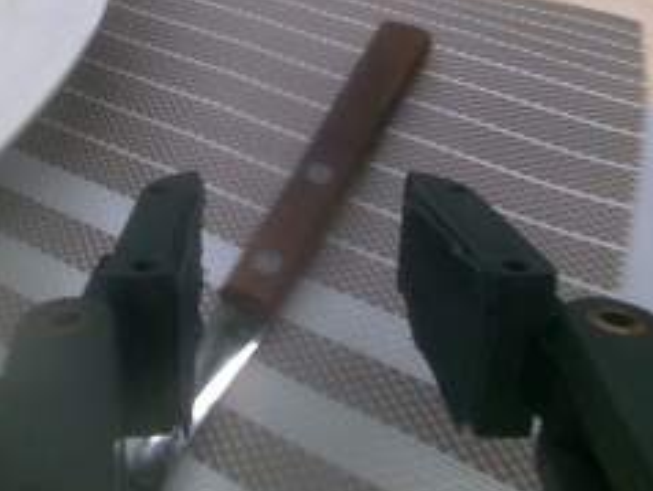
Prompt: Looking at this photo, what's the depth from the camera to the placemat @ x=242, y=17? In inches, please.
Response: 7.6 in

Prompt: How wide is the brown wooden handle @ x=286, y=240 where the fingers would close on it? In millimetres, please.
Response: 13 mm

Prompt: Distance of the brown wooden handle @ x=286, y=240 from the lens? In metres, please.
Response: 0.130 m

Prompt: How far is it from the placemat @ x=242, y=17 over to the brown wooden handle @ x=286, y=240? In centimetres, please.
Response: 9.1 cm

